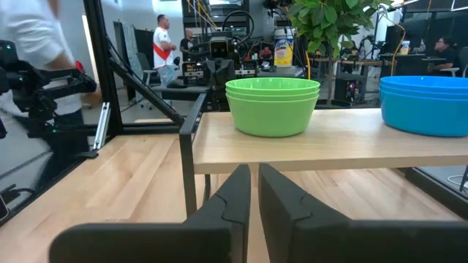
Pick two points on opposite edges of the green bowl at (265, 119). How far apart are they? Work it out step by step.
True size ~ 9.5 cm
Edge pixels: (232, 115), (310, 116)
Size in the image = sqrt((310 - 232)**2 + (116 - 115)**2) = 78 px
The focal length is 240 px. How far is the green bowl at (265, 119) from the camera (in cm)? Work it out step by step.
Depth = focal length * true size / size in the image = 240 * 9.5 / 78 = 29.2 cm
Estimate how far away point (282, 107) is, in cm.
26.2
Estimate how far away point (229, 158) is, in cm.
23.3
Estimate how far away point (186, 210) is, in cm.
23.7
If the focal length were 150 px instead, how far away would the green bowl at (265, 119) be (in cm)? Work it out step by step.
Depth = focal length * true size / size in the image = 150 * 9.5 / 78 = 18.3 cm
